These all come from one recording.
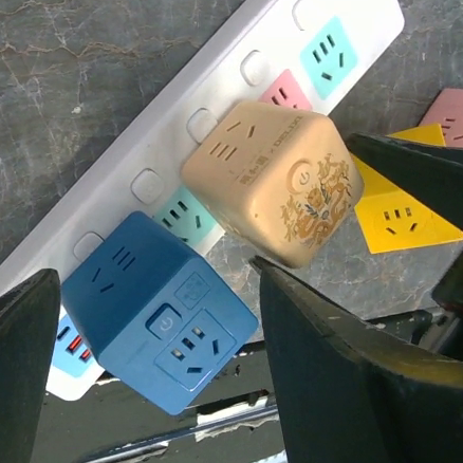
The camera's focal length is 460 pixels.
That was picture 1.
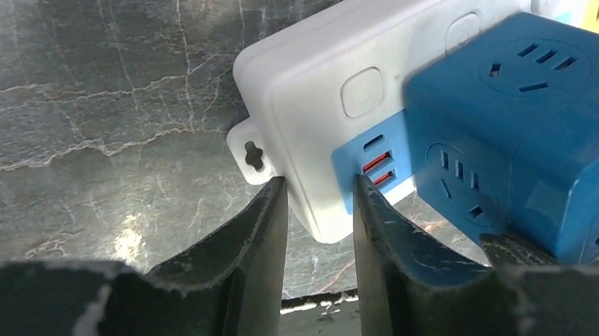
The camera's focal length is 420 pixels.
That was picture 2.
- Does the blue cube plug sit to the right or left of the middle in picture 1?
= left
